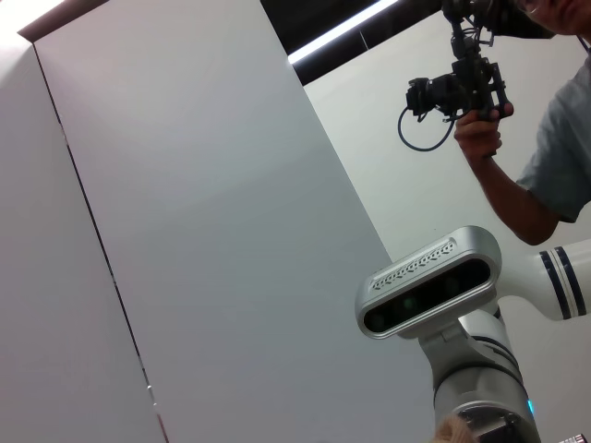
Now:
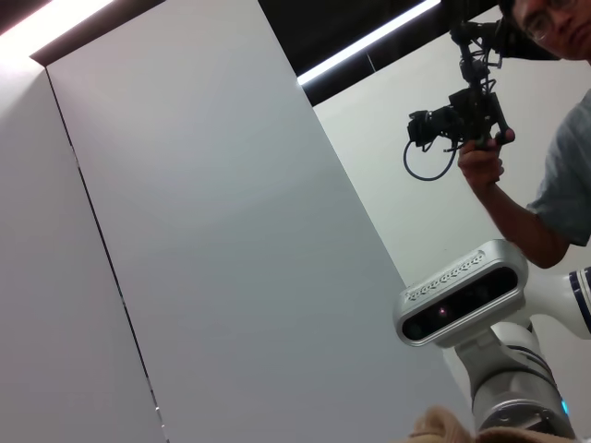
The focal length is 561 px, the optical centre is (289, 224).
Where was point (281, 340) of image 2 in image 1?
[271, 319]
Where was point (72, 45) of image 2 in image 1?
[60, 21]
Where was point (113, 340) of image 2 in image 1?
[104, 319]
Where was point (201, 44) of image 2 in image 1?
[191, 22]
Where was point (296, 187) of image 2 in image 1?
[287, 168]
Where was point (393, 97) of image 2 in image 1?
[386, 76]
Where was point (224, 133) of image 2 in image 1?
[215, 112]
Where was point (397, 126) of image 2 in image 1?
[389, 106]
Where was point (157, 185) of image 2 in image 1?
[147, 165]
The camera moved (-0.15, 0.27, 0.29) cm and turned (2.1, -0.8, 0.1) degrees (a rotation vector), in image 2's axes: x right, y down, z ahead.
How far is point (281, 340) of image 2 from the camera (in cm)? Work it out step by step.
Match in image 1: (271, 319)
Lens distortion: small
With the camera's turn undone = (271, 319) rotated by (-2.1, 0.8, -0.1) degrees = (279, 340)
Disparity in x = 279 − 281 = -2 px, too small to triangulate
Depth ≈ 84.2 cm
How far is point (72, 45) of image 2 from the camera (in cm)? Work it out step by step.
Match in image 1: (60, 21)
Lens distortion: small
With the camera's turn undone = (60, 21) rotated by (-2.1, 0.8, -0.1) degrees = (72, 45)
Disparity in x = 72 − 72 = 0 px, too small to triangulate
Depth ≈ 288.8 cm
